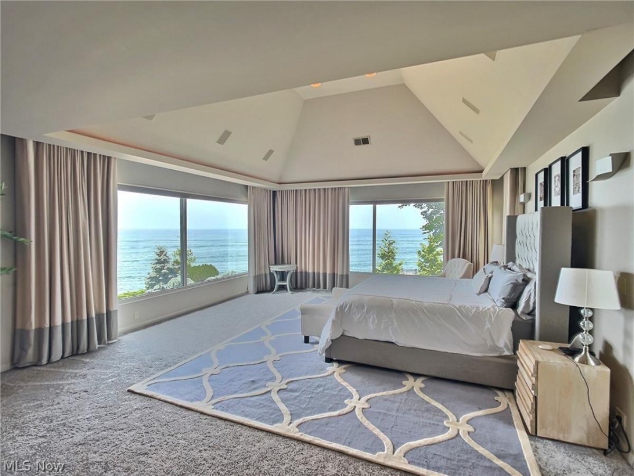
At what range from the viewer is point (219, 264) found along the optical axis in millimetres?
5965

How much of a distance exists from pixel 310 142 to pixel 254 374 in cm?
425

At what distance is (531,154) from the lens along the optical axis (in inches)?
134

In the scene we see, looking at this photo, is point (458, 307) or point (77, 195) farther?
point (77, 195)

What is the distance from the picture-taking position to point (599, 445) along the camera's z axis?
1870 millimetres

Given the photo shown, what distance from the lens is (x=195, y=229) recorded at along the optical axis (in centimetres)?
532

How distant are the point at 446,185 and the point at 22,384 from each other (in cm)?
632

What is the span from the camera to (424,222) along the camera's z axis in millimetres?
6191

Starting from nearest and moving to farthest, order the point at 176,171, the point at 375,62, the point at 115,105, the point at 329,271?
the point at 375,62 < the point at 115,105 < the point at 176,171 < the point at 329,271

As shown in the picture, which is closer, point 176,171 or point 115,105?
point 115,105

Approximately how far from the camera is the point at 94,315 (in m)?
3.48

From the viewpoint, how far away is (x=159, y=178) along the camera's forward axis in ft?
14.9

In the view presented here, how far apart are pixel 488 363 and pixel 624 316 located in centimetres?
101

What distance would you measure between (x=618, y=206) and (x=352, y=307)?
2135 mm

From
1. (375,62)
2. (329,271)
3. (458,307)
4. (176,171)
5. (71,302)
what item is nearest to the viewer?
(375,62)

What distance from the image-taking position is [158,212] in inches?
183

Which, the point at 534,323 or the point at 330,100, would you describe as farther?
the point at 330,100

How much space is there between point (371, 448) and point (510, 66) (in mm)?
2683

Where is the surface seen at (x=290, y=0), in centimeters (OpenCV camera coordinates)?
(-10, -91, 115)

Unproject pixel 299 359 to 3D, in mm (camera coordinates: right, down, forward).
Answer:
(-186, 1277, 3154)

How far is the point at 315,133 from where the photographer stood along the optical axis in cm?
552

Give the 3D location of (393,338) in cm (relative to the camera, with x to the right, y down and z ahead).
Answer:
(73, 95, 284)

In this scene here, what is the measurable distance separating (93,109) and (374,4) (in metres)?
2.12
